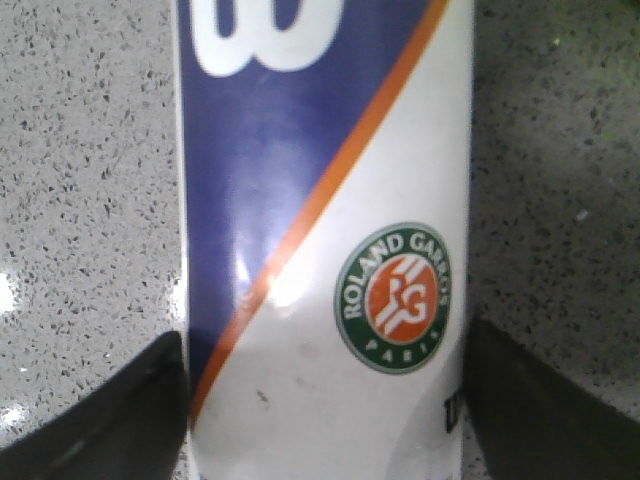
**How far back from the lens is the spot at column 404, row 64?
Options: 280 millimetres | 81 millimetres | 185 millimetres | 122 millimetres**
81 millimetres

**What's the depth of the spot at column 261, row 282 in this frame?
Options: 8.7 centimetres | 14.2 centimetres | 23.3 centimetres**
8.7 centimetres

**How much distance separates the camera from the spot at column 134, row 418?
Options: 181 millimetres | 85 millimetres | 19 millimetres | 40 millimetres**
85 millimetres

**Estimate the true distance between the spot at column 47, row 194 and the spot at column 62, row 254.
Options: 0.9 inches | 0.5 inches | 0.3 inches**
0.9 inches

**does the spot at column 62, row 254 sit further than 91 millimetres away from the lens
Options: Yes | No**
Yes

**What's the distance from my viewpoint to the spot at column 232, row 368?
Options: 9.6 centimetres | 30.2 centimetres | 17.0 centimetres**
9.6 centimetres

